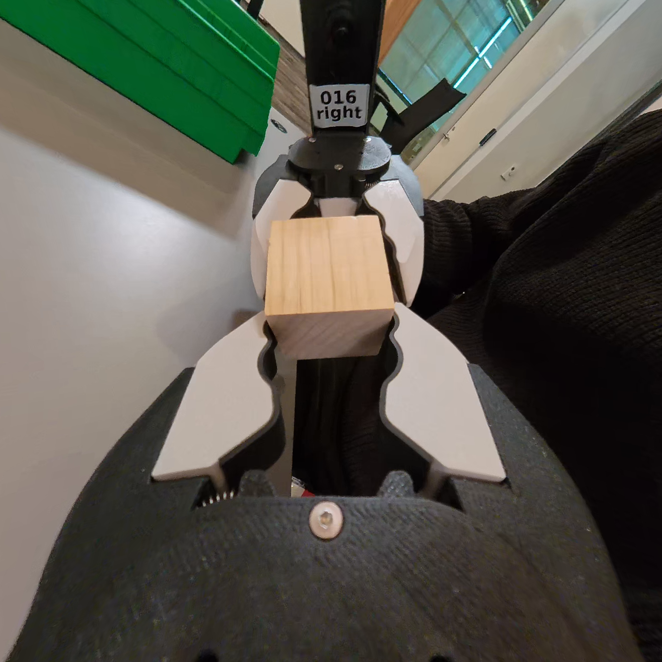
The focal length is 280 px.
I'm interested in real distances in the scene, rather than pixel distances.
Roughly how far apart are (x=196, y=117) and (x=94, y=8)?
94 mm

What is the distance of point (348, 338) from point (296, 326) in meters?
0.025

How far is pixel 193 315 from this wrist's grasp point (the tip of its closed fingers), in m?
0.110

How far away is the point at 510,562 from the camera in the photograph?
44 millimetres

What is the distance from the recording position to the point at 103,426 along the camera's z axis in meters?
0.134

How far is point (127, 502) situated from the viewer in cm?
5.6

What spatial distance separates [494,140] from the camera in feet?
8.281

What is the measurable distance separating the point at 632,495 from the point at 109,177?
412 millimetres

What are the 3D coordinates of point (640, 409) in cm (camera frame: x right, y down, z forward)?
(18.5, 4.7, 16.6)

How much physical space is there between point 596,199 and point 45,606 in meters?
0.360

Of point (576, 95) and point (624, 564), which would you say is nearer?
point (624, 564)

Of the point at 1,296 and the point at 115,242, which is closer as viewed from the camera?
the point at 1,296

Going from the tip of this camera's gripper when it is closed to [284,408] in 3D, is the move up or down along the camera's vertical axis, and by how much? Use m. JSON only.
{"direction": "down", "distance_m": 0.066}

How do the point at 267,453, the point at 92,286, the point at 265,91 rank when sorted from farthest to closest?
the point at 265,91, the point at 92,286, the point at 267,453

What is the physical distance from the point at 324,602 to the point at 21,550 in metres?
0.134

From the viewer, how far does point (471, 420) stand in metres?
0.072

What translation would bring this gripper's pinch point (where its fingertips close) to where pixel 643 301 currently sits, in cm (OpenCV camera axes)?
(20.6, -1.0, 3.8)

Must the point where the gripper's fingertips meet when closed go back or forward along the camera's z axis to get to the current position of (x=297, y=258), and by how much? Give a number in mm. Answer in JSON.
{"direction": "back", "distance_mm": 27}

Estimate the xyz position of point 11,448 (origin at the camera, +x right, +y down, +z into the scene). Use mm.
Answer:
(-130, 48, 113)

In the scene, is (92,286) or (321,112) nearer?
(92,286)

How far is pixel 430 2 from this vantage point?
4.168 meters

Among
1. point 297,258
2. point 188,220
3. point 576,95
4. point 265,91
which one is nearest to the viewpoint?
point 297,258

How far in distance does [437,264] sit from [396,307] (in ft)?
0.928

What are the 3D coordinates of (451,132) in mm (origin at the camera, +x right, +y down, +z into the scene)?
(1377, -2269, 3182)

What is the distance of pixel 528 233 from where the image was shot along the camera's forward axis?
0.896ft

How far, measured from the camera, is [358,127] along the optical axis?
0.205 meters

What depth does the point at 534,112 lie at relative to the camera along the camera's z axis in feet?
7.614
